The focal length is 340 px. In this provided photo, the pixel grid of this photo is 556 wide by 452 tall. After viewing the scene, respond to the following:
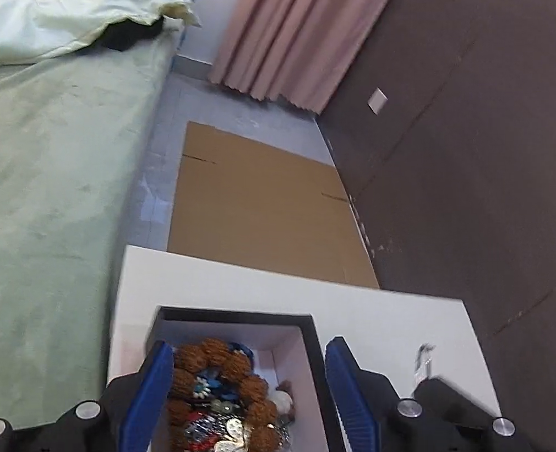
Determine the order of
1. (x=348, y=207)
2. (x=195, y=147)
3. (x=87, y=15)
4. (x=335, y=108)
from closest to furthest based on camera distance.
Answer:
(x=87, y=15)
(x=195, y=147)
(x=348, y=207)
(x=335, y=108)

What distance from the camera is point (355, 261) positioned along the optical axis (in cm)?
113.6

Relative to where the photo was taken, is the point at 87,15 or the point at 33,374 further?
the point at 87,15

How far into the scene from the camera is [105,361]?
0.209m

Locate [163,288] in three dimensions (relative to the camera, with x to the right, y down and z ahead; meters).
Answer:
(-0.091, 0.049, 0.254)

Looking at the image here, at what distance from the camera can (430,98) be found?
104.7cm

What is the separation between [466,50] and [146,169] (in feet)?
3.724

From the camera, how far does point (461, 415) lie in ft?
0.359

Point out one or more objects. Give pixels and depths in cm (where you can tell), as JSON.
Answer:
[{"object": "open black jewelry box", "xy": [319, 408], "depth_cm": 19.3}, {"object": "brown beaded bracelet", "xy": [217, 419]}, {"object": "white table", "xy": [404, 320], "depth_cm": 35.8}]

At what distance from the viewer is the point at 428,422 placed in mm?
67

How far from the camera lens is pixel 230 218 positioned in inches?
39.92

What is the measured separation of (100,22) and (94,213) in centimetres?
40.7

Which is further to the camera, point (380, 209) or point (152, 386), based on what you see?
point (380, 209)

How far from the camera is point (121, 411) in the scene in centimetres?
7.0

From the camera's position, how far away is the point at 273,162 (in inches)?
52.24

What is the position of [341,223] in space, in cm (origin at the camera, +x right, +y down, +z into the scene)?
(23.7, -1.2, 124.8)

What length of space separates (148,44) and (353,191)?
39.28 inches

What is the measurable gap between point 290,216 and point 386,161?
43.3 cm
